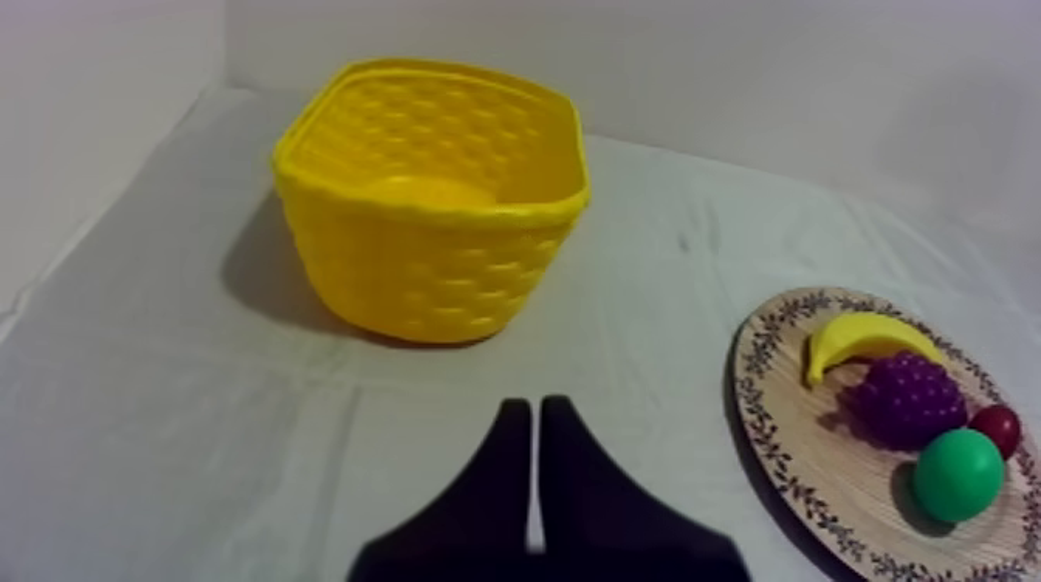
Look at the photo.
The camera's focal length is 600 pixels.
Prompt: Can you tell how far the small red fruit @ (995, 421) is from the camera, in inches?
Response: 14.0

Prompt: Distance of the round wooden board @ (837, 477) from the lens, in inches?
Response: 13.7

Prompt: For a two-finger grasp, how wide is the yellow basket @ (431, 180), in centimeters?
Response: 17.4

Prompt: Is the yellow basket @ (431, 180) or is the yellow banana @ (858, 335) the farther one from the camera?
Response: yellow basket

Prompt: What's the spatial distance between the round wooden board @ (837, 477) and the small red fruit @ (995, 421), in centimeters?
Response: 16.4

